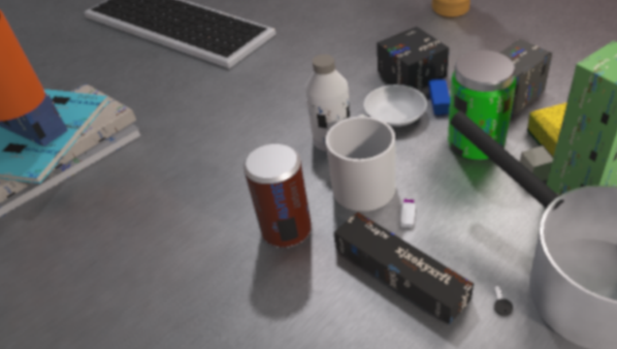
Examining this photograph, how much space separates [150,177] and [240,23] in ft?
1.314

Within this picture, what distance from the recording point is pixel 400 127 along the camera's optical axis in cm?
91.1

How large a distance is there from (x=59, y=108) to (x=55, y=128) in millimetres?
71

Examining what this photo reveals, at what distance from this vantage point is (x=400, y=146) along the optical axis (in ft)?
2.882

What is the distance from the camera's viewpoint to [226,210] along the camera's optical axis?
82.1 cm

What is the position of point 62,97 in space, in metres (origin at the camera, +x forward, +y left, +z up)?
(0.974, 0.362, 0.113)

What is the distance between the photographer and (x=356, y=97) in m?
0.978

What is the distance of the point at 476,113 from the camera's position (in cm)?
77.7

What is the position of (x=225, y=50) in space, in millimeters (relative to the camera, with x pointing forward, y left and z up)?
(1088, 138, 215)

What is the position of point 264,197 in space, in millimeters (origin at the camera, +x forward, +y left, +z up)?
(697, 48, -27)

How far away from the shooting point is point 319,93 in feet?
2.698

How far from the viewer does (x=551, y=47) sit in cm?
103.0

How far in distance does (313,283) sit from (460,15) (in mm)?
679

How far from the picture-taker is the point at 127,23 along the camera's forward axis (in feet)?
3.914

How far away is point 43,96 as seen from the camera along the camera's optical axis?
0.863m
